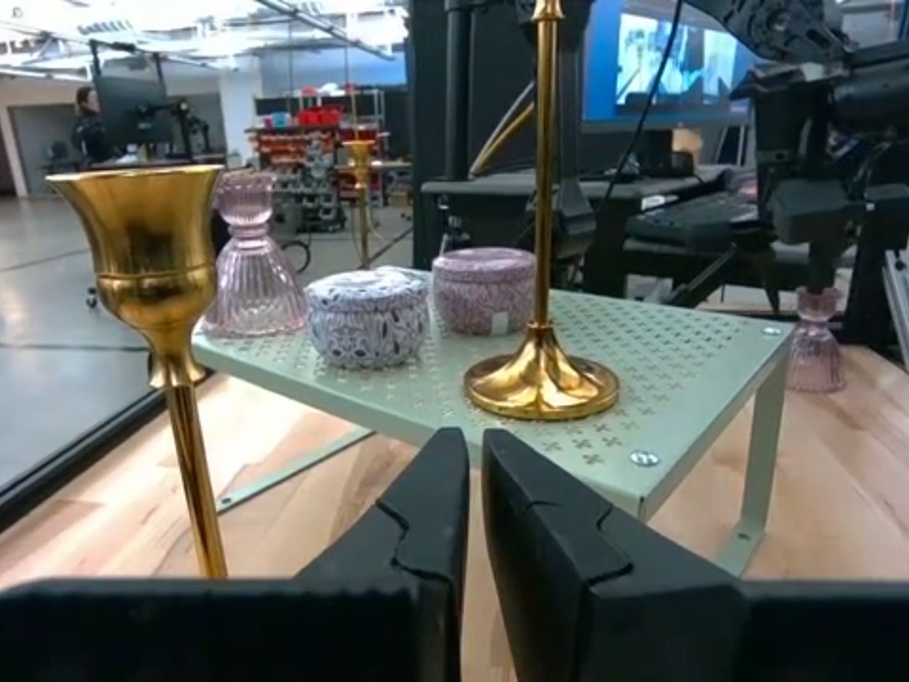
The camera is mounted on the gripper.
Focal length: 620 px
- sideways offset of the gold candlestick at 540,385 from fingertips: right by 3.9 cm
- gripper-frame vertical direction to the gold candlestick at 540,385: down
